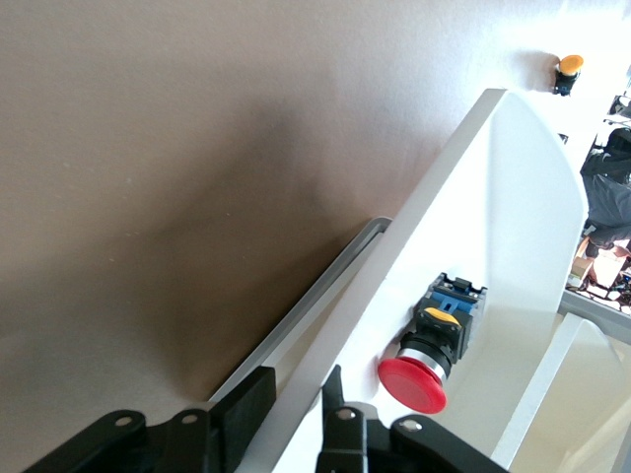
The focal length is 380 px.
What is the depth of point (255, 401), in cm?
13.8
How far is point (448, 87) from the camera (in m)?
0.44
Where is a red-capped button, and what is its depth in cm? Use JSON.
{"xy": [408, 379], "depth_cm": 19.3}
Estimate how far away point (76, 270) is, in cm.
22.4
